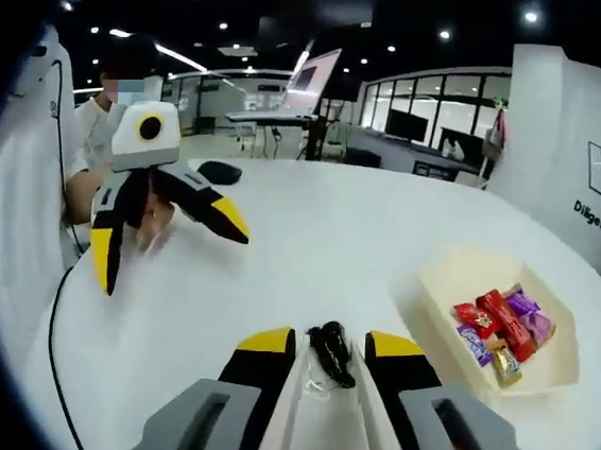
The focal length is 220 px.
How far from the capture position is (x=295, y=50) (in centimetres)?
408.3

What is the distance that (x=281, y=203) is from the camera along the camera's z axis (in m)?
0.346

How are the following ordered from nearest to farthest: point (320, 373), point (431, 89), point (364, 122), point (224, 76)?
point (320, 373)
point (431, 89)
point (224, 76)
point (364, 122)

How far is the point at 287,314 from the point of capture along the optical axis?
6.30 inches

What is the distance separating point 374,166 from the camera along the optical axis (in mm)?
2572

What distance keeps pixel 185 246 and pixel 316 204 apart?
20.9 cm

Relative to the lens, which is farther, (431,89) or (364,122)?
(364,122)

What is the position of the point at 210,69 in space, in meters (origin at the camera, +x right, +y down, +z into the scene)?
(-2.273, -3.706, 4.143)

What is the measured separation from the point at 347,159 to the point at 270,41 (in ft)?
7.351

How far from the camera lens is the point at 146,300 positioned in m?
0.148

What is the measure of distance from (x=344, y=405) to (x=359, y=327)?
0.066 metres

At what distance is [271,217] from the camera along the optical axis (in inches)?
11.82

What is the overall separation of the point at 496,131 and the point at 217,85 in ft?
18.036

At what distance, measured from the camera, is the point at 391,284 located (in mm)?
198

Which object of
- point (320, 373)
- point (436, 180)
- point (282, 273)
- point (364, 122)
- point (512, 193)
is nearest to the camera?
point (320, 373)

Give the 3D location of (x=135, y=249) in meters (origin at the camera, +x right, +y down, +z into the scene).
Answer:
(-0.188, 0.026, 0.203)

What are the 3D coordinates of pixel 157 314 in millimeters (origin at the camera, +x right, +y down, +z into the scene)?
(-113, 68, 139)

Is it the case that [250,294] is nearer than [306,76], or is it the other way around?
[250,294]

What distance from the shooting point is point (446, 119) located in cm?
328.2

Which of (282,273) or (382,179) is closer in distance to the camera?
(282,273)

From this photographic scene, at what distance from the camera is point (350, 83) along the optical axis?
2196mm

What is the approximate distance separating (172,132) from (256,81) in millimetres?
5446

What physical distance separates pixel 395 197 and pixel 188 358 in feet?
1.454
